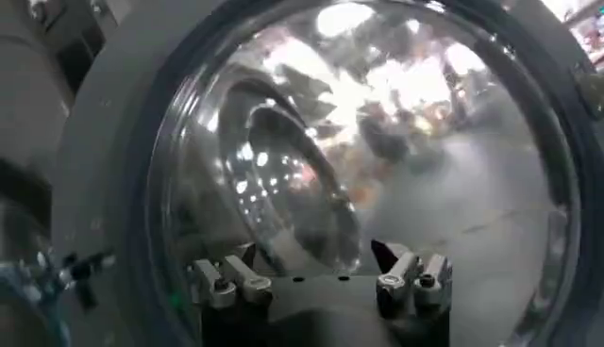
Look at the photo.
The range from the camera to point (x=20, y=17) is 33.4 cm.
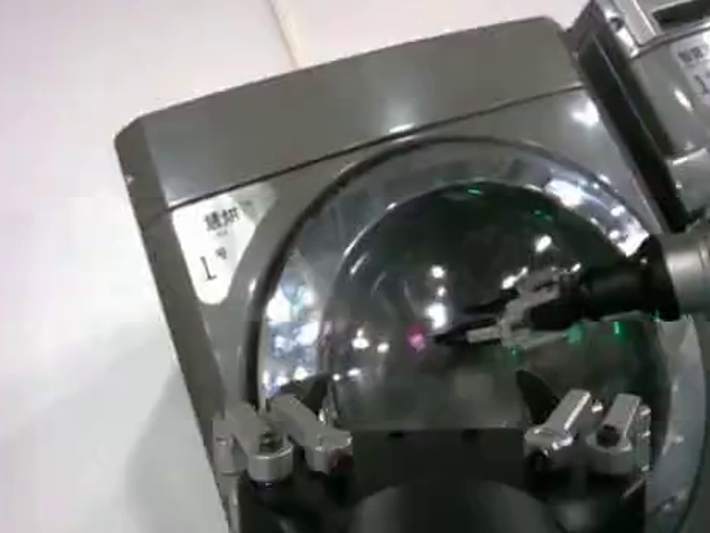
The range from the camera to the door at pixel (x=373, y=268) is 59.3 cm.
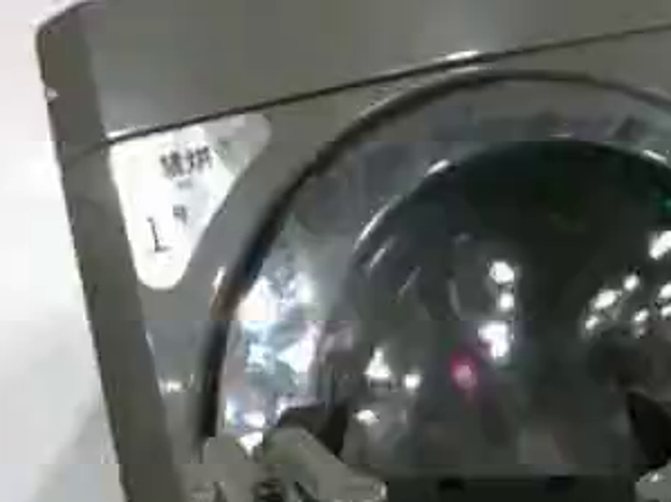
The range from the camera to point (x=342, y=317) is 54.3 cm.
